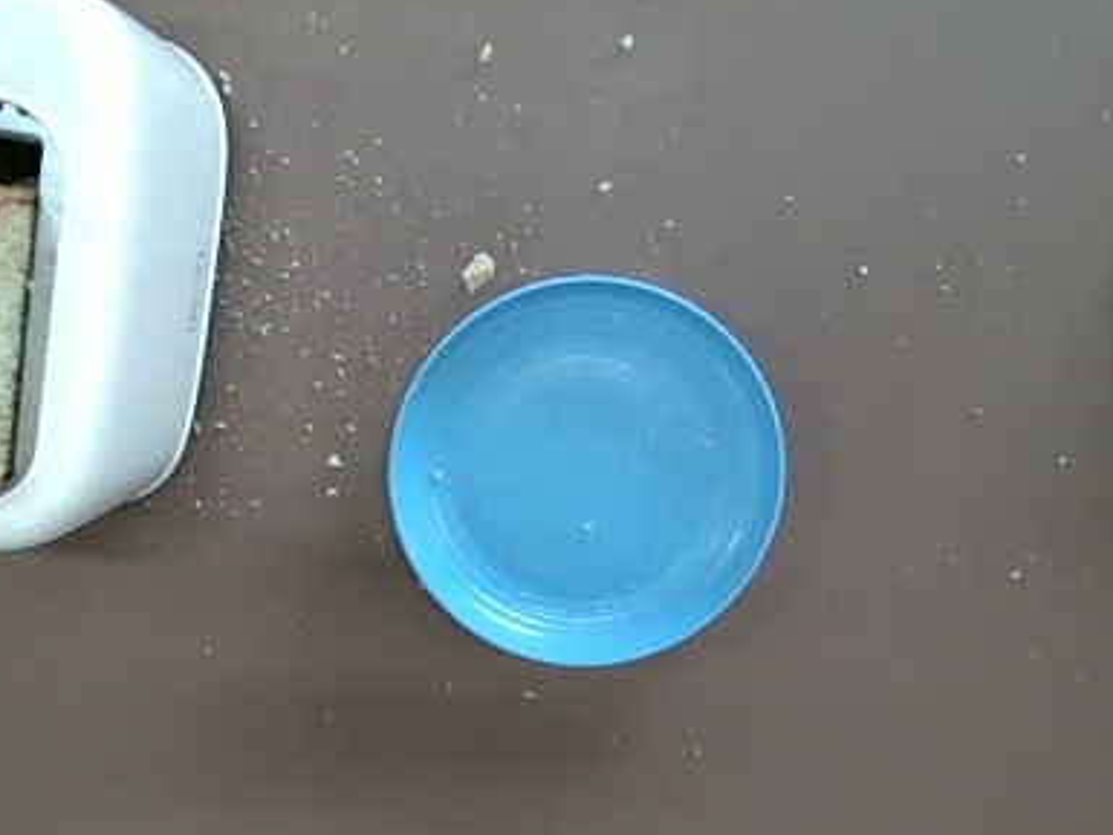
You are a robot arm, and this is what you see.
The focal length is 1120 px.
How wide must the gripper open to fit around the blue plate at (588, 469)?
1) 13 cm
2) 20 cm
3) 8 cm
2) 20 cm
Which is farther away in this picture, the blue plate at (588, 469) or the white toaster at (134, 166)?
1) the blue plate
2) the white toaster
1) the blue plate
